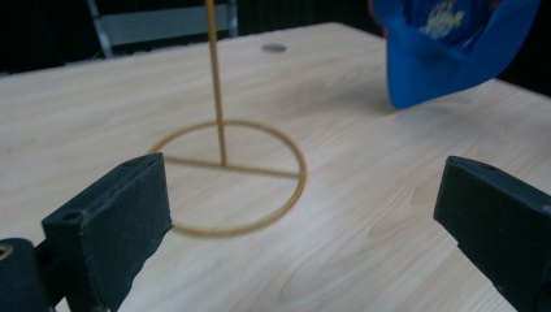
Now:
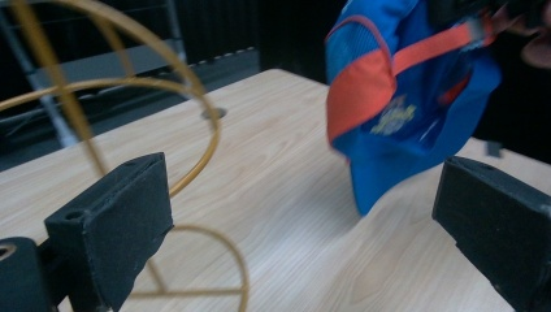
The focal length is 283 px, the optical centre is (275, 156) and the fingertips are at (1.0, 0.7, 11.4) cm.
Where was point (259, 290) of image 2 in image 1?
[317, 178]
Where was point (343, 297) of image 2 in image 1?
[404, 197]
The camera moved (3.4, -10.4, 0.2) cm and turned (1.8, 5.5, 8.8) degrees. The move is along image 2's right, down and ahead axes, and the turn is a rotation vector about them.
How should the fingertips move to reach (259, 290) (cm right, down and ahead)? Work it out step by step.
In image 1: (317, 178)
Lens distortion: small
Corrected for the turn = (317, 178) rotated by (-1.8, -5.5, -8.8) degrees = (293, 182)
Shift in y = 182 − 290 = -108 px
Pixels from centre = 182 − 156 = 26 px
Depth = (focal length × move down − pixels from centre × move ahead) / shift = (283 × (-10.4) − 26 × 0.2) / (-108) = (-2943.2 − 5.2) / (-108) = -2948.4 / (-108) = 27.3 cm
Right of the camera = (x − centre x) × depth / focal length = (259 − 275) × 27.3 / 283 = -1.5 cm
Down from the camera = (y − centre y) × depth / focal length = (290 − 156) × 27.3 / 283 = 12.9 cm
From the fingertips = (right, down, depth) − fingertips = (-1.5, 12.9, 27.3) − (1.0, 0.7, 11.4) = (-2.5, 12.2, 15.9) cm
Would the fingertips close on that exact spot? no
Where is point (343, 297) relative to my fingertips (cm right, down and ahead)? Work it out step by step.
In image 1: (404, 197)
Lens distortion: small
Corrected for the turn = (404, 197) rotated by (-1.8, -5.5, -8.8) degrees = (378, 187)
Shift in y = 187 − 297 = -110 px
Pixels from centre = 187 − 156 = 31 px
Depth = (focal length × move down − pixels from centre × move ahead) / shift = (283 × (-10.4) − 31 × 0.2) / (-110) = (-2943.2 − 6.2) / (-110) = -2949.4 / (-110) = 26.8 cm
Right of the camera = (x − centre x) × depth / focal length = (343 − 275) × 26.8 / 283 = 6.4 cm
Down from the camera = (y − centre y) × depth / focal length = (297 − 156) × 26.8 / 283 = 13.4 cm
From the fingertips = (right, down, depth) − fingertips = (6.4, 13.4, 26.8) − (1.0, 0.7, 11.4) = (5.4, 12.7, 15.4) cm
Would the fingertips close on that exact spot? no
